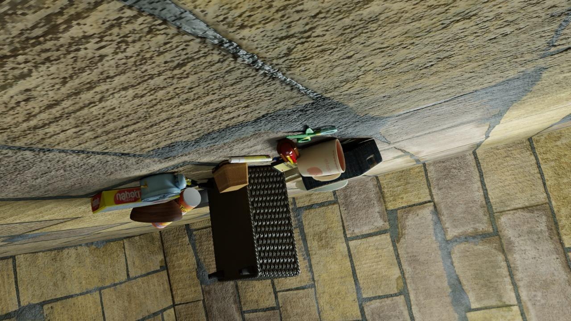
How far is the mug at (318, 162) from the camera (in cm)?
100.4
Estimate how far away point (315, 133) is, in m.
0.823
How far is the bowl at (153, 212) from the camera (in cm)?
119.4
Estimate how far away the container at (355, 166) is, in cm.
112.6
